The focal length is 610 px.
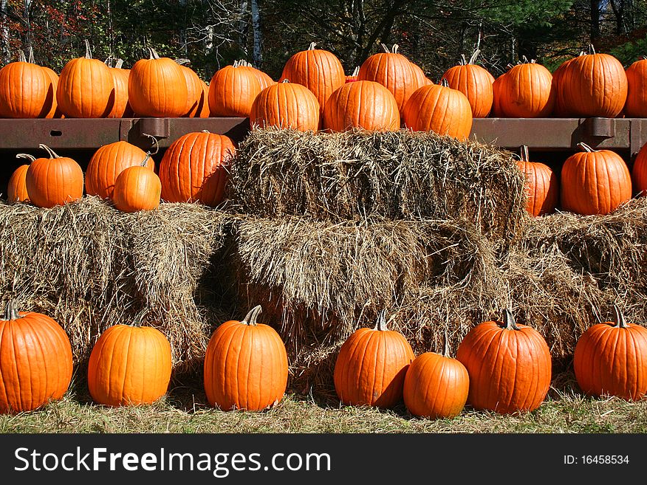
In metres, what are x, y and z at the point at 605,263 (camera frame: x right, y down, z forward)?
(1.70, 0.13, 3.68)

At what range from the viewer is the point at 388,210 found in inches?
142

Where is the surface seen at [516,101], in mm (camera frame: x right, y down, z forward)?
(1466, -1070, 4625)

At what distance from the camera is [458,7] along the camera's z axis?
10.3m

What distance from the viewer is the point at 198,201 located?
402 centimetres

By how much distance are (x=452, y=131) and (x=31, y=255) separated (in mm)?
2744

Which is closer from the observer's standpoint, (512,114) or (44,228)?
(44,228)

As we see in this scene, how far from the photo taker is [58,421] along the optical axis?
2988mm

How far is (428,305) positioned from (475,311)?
0.86ft

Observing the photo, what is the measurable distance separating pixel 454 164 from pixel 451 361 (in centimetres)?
118

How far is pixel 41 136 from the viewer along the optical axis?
451cm

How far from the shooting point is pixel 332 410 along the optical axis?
3164mm

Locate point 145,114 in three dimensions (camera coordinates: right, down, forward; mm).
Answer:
(-1329, -958, 4543)

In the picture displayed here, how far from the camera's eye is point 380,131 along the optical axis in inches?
150

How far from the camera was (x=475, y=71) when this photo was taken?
469 centimetres

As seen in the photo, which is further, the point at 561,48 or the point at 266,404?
the point at 561,48

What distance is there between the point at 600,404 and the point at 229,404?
76.2 inches

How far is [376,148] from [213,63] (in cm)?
905

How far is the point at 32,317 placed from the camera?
3.23 m

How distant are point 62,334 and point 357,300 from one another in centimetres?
161
